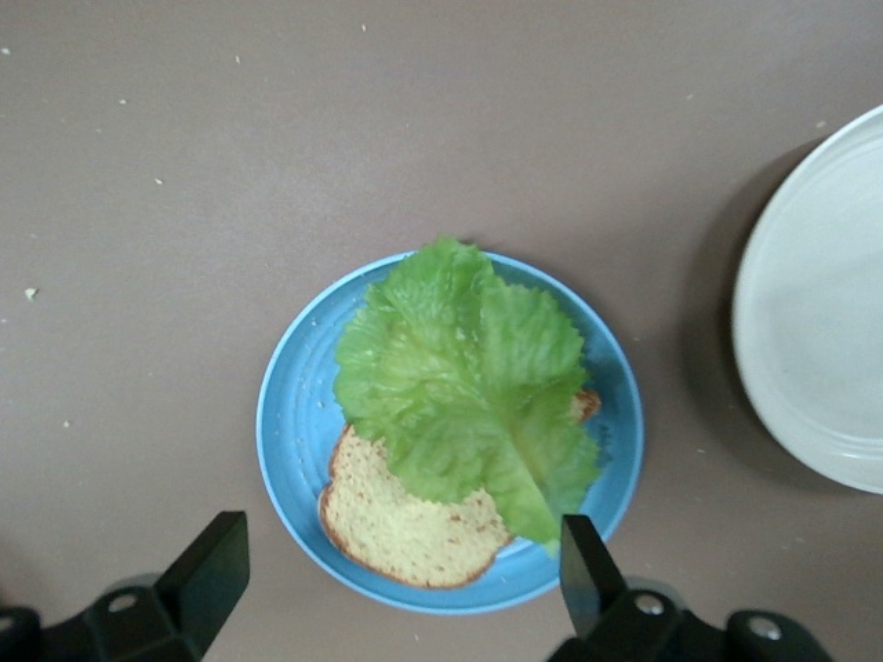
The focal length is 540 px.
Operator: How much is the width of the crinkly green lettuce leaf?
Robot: 14.6 centimeters
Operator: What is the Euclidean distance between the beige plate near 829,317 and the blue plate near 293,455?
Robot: 29.3 centimeters
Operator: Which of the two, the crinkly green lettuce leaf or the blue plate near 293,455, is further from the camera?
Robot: the blue plate
